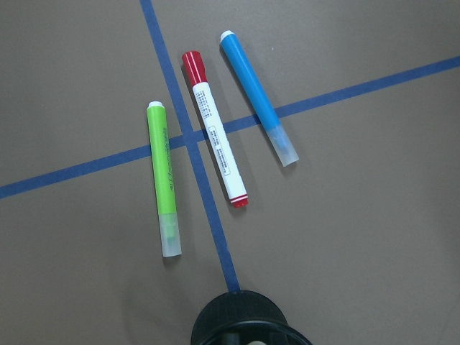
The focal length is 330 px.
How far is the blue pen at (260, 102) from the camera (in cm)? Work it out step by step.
Actual size ≈ 13.2 cm
Edge pixels: (224, 32), (291, 163)
Size in the image = √((291 - 224)² + (163 - 32)²) = 147 px
Depth = focal length × actual size / size in the image = 330 × 13.2 / 147 = 29.6 cm
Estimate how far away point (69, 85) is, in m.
0.297
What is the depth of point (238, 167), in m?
0.296
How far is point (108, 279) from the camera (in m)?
0.277
